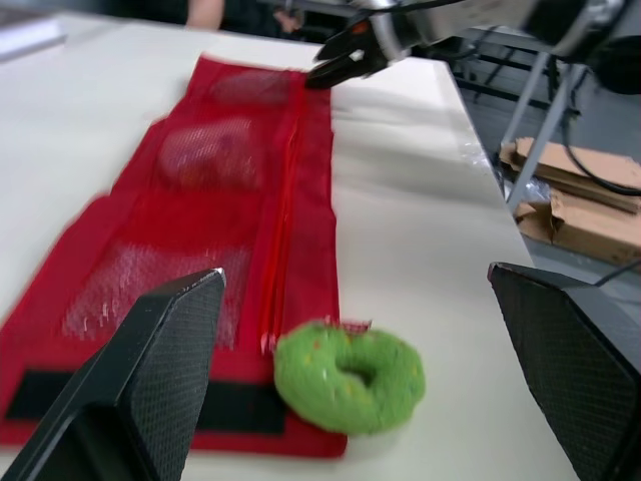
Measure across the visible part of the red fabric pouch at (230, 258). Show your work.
Physical size ≈ 17.7 cm
Endpoints: (47, 258), (335, 258)
Size in the image = 335 − 47 = 288 px
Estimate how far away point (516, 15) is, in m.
0.342
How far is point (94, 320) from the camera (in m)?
0.202
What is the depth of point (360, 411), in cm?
16.9
